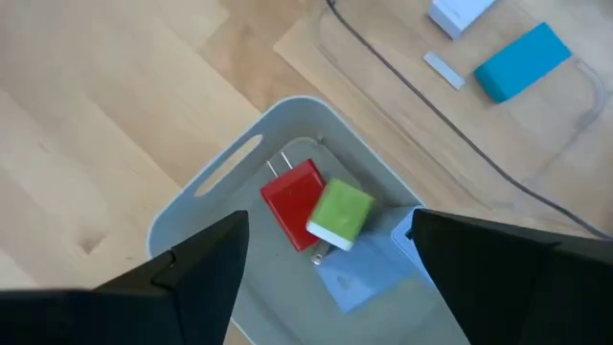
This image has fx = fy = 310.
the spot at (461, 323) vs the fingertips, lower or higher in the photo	Lower.
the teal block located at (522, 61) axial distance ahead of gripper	16 centimetres.
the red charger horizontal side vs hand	Left.
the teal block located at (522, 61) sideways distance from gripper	16 centimetres right.
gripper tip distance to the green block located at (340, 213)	9 centimetres.
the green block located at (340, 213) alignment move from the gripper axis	1 centimetre right, 4 centimetres down.
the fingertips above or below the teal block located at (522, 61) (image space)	Below.
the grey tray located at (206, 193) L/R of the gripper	Left.
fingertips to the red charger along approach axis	11 centimetres.
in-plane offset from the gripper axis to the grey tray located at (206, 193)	Move the gripper 8 centimetres left and 3 centimetres down.
